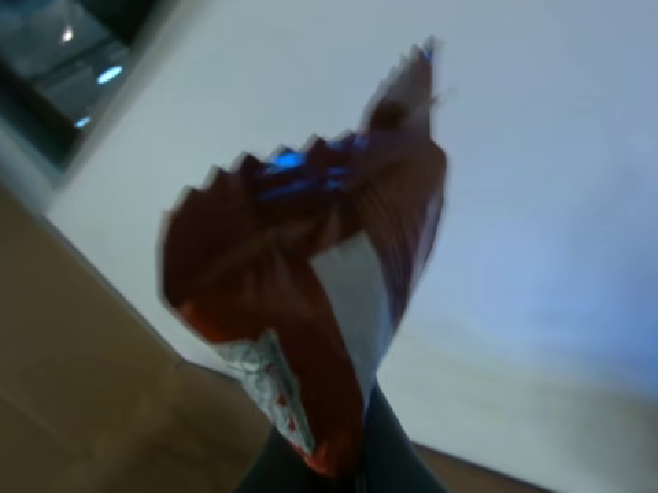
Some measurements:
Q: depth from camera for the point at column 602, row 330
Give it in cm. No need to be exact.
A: 18cm.
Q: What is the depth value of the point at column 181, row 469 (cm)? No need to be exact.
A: 55cm.
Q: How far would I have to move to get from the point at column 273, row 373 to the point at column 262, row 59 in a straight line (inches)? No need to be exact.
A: 7in.
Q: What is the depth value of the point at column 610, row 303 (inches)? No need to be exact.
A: 7in.
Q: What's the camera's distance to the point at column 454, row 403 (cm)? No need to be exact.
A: 28cm.
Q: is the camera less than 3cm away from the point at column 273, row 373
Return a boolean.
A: False
